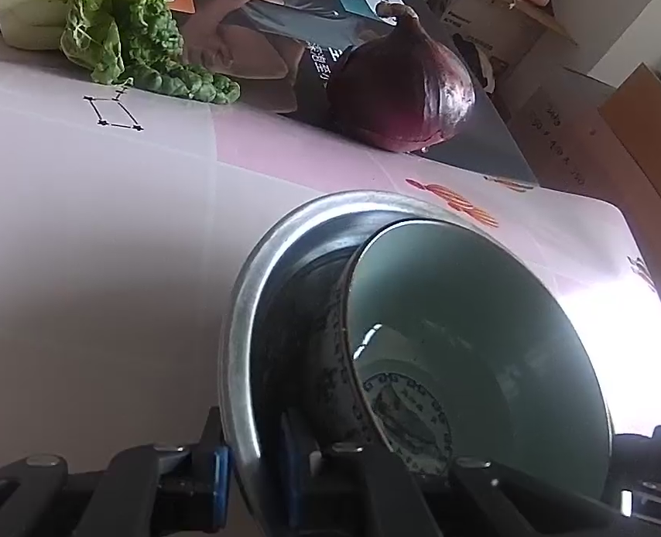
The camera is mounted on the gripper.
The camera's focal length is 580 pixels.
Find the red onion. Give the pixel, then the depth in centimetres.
(408, 91), 36.1 centimeters
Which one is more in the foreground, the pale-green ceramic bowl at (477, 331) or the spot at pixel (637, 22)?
the pale-green ceramic bowl at (477, 331)
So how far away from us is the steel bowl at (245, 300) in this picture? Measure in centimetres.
around 14.7 centimeters
